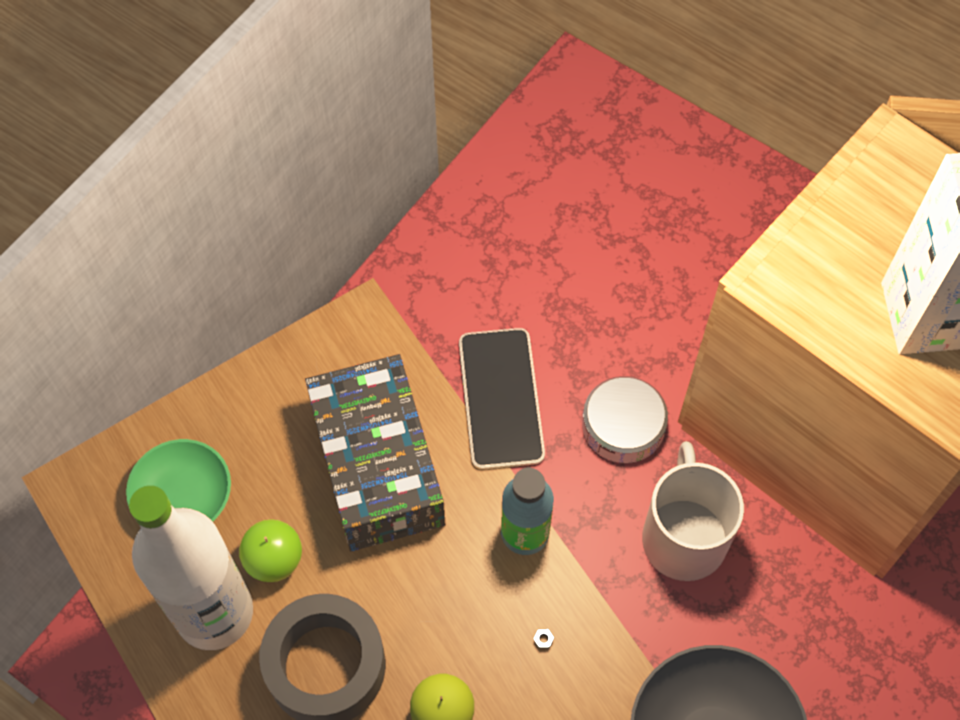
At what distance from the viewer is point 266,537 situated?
136.0cm

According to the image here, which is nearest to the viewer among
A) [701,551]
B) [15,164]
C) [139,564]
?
[139,564]

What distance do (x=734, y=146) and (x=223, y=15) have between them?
123.3 cm

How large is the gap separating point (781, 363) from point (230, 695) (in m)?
0.598

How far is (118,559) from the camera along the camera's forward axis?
141.9 cm

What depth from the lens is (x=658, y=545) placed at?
4.477 ft

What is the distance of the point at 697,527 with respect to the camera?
1429 mm

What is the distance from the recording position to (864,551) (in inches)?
54.53

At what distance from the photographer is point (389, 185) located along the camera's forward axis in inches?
81.88

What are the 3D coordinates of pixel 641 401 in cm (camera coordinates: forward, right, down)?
(145.5, 16.3, 4.2)

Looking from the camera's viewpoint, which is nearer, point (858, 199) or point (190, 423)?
point (858, 199)

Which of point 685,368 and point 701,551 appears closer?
point 701,551

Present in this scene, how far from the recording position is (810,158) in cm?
241.1

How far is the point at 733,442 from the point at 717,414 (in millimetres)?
40

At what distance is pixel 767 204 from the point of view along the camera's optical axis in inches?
62.90

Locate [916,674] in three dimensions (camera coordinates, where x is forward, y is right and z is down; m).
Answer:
(1.369, 0.414, 0.298)

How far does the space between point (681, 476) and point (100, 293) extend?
25.91 inches

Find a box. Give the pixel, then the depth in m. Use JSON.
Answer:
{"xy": [376, 452], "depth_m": 1.393}
